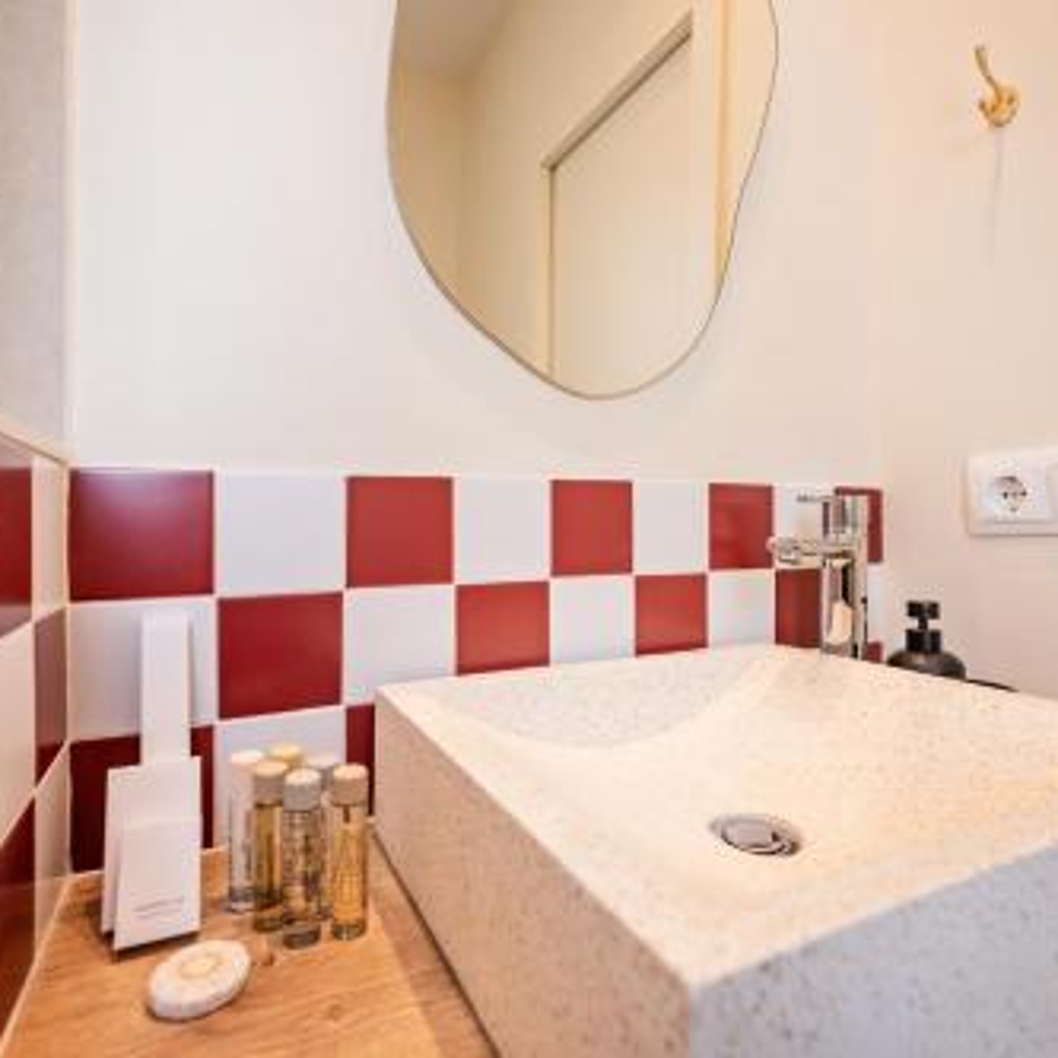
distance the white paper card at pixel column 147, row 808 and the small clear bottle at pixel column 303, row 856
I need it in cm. 9.6 centimetres
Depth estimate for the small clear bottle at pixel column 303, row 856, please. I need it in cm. 45.8 centimetres
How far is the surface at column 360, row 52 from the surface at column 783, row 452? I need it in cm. 50.1 centimetres
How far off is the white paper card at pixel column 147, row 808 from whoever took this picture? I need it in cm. 46.6 centimetres
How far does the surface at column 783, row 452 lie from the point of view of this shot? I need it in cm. 77.7 centimetres
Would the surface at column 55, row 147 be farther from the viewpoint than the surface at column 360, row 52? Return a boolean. False
